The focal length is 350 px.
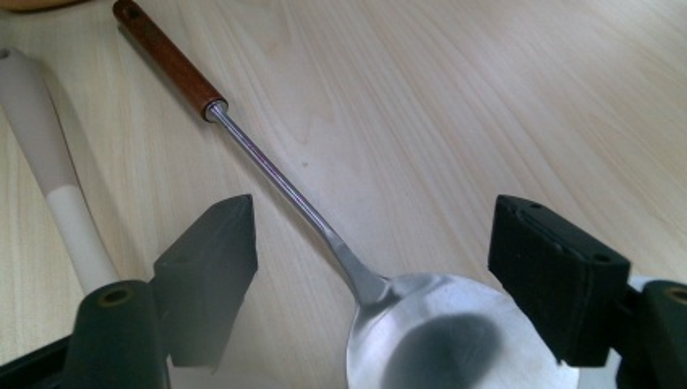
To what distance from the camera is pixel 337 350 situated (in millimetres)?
155

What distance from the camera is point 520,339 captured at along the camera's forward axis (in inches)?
5.90

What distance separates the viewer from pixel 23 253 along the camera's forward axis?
16.9cm

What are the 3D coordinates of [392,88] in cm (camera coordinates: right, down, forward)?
(3.3, -6.9, 23.2)

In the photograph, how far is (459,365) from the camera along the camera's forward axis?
5.74 inches

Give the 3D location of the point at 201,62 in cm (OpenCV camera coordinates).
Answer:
(-9.5, -8.8, 23.6)

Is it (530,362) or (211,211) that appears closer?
(211,211)

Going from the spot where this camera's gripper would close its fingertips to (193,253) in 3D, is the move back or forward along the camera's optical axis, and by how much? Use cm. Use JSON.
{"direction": "back", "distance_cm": 4.3}

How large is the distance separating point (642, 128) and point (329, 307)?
0.230 meters

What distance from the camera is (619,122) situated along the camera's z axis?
0.228 meters

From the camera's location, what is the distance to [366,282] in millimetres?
170

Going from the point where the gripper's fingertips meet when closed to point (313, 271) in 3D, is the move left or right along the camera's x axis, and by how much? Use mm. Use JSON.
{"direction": "left", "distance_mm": 23}

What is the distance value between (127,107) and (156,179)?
0.193 feet

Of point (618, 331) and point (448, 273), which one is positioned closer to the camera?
point (618, 331)

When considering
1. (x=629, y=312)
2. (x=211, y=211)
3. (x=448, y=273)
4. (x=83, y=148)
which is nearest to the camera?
(x=629, y=312)

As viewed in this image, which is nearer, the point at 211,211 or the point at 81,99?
the point at 211,211

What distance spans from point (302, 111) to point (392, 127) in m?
0.057

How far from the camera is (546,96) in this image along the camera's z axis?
23.6 centimetres

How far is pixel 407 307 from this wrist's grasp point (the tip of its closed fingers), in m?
0.070

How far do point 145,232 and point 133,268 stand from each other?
0.019 metres

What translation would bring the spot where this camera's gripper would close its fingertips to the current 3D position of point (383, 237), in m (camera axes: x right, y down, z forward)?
(0.012, 0.016, 0.069)

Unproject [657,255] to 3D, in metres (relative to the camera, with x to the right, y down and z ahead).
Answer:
(0.166, 0.033, 0.184)

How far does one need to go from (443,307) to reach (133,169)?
6.98 inches

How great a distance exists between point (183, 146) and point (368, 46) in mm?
143

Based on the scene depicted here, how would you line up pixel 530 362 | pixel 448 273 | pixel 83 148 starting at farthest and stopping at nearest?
pixel 83 148
pixel 448 273
pixel 530 362

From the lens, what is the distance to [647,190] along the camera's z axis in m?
0.203

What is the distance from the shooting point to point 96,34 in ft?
0.800
